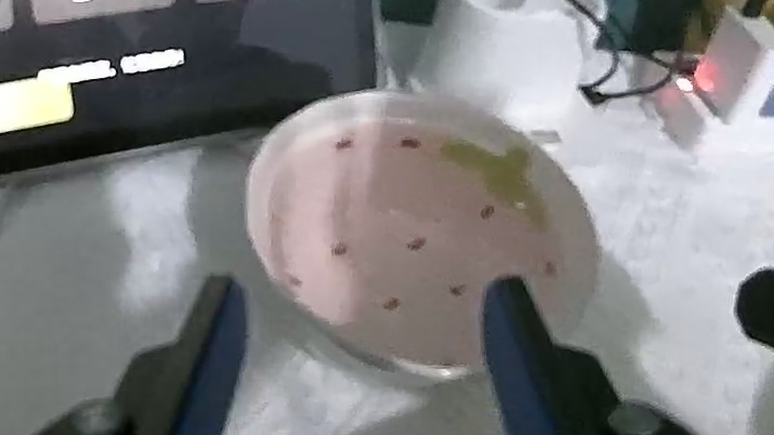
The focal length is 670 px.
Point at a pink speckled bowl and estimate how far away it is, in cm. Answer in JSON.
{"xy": [391, 206], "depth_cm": 26.8}
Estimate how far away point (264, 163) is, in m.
0.216
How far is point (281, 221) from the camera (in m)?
0.231
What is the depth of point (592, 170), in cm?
32.8
